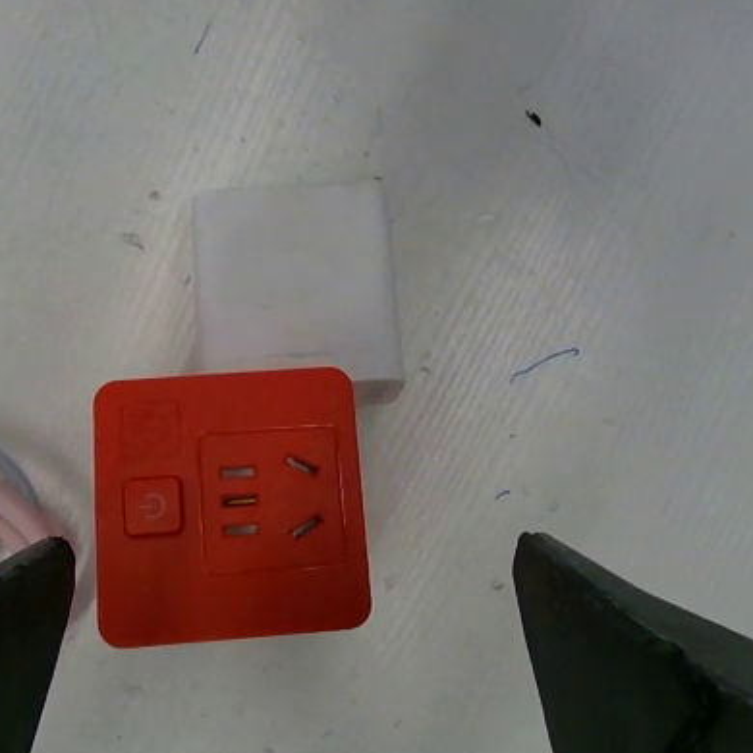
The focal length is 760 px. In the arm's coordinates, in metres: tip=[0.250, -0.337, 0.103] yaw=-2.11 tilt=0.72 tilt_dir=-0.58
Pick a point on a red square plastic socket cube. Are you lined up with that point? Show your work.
Red square plastic socket cube: at (232, 535)
Where the gripper would land if lowered straight down: (295, 521)
Error right in the image ≈ -0.013 m
Error up in the image ≈ -0.003 m
Image right, in the arm's axes = (cos(yaw), sin(yaw)) = (cos(-2.11), sin(-2.11)) = (-0.513, -0.858)
Image up, in the arm's axes = (-sin(yaw), cos(yaw)) = (0.858, -0.513)
Move = error right × image right + error up × image up = -0.013 × (-0.513, -0.858) + (-0.003) × (0.858, -0.513) = (0.004, 0.013) m
Goal = tip + move = (0.250, -0.337) + (0.004, 0.013) = (0.254, -0.324) m
Distance to move = √(0.004² + 0.013²) = 0.014 m
Lined up (within 0.02 m)? 0.014 < 0.02, so yes
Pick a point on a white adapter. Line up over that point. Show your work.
White adapter: at (292, 261)
Where the gripper would land if lowered straight down: (295, 521)
Error right in the image ≈ -0.001 m
Error up in the image ≈ 0.059 m
Image right, in the arm's axes = (cos(yaw), sin(yaw)) = (cos(-2.11), sin(-2.11)) = (-0.513, -0.858)
Image up, in the arm's axes = (-sin(yaw), cos(yaw)) = (0.858, -0.513)
Move = error right × image right + error up × image up = -0.001 × (-0.513, -0.858) + 0.059 × (0.858, -0.513) = (0.051, -0.029) m
Goal = tip + move = (0.250, -0.337) + (0.051, -0.029) = (0.301, -0.366) m
Distance to move = √(0.051² + (-0.029)²) = 0.059 m
Lined up before moving (within 0.02 m)? 0.059 ≥ 0.02, so no
